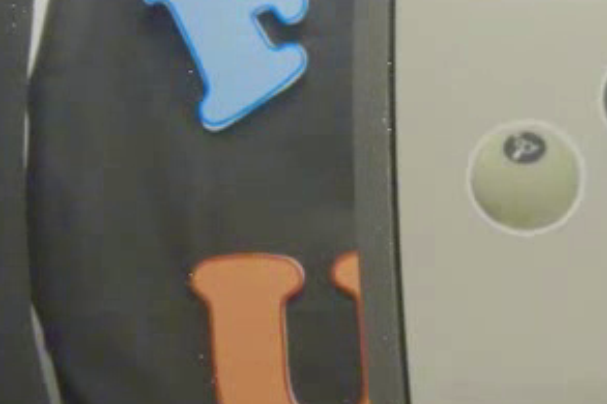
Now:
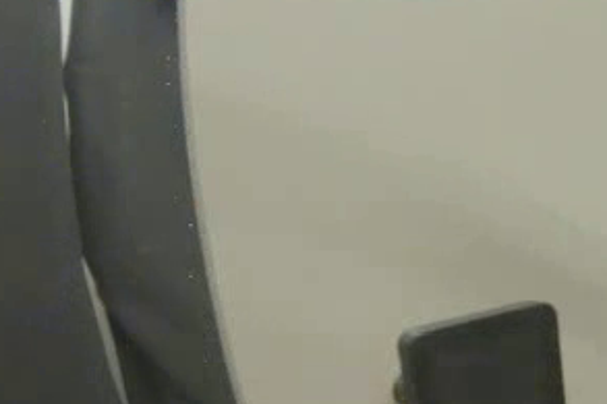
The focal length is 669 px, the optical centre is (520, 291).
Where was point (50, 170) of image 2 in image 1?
[7, 202]
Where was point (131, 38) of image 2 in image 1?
[108, 58]
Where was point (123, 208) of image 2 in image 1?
[80, 251]
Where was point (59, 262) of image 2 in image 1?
[8, 303]
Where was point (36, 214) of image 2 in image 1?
out of view
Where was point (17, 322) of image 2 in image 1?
out of view
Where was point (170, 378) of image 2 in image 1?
out of view
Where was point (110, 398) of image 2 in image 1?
out of view
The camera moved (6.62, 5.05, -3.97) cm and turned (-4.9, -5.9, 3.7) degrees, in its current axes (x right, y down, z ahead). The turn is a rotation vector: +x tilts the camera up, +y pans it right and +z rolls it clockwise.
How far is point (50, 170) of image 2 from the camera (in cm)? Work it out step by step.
Match in image 1: (7, 202)
Lens distortion: too large to triangulate
Depth by eye ≈ 84.0 cm
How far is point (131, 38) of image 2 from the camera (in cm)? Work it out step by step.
Match in image 1: (108, 58)
Lens distortion: too large to triangulate
Depth by eye ≈ 86.5 cm
